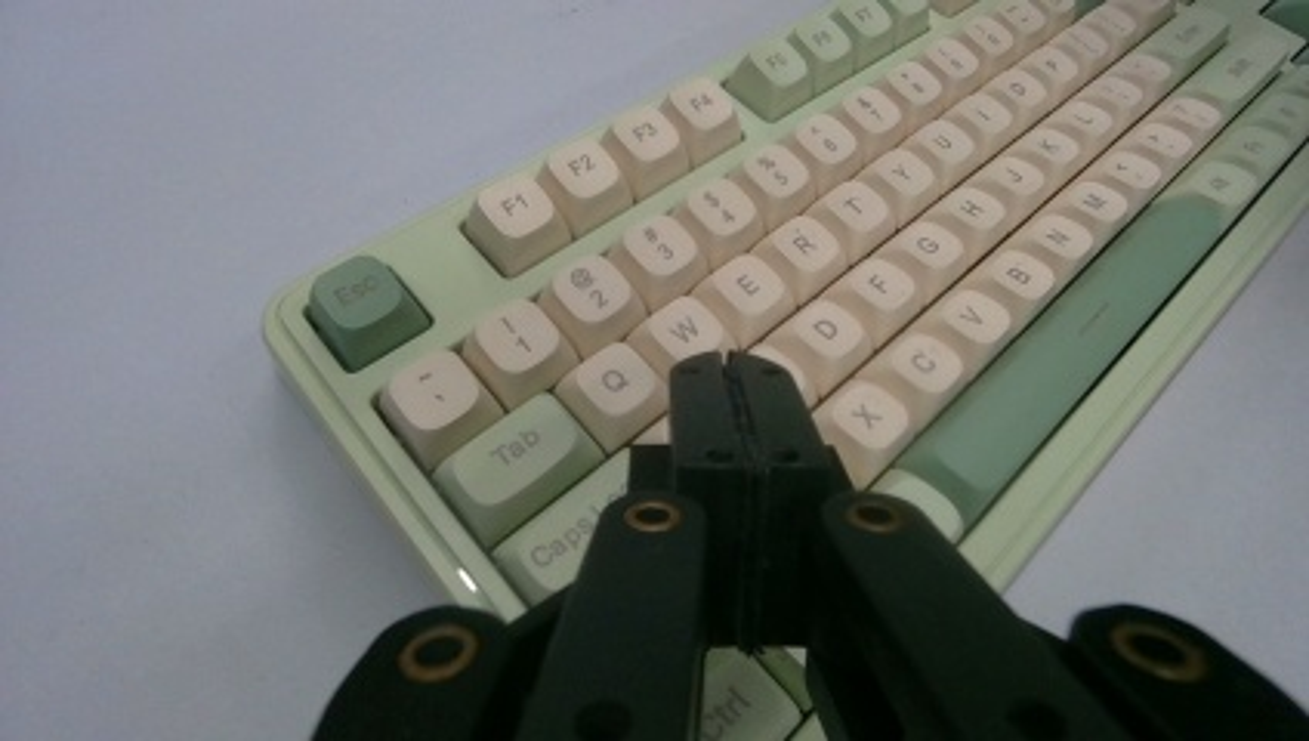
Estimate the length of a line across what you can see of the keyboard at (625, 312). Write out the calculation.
Actual span ≈ 23.6 cm
Edges: (267, 335), (1250, 273)
Apparent span = √((1250 - 267)² + (335 - 273)²) = 985 px
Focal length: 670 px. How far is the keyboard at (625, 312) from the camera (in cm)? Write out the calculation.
Depth = focal length × actual span / apparent span = 670 × 23.6 / 985 = 16.1 cm
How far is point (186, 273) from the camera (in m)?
0.18
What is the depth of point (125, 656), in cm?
12.9
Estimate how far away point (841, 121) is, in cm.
17.6
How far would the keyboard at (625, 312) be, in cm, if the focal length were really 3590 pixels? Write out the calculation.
Depth = focal length × actual span / apparent span = 3590 × 23.6 / 985 = 86.0 cm
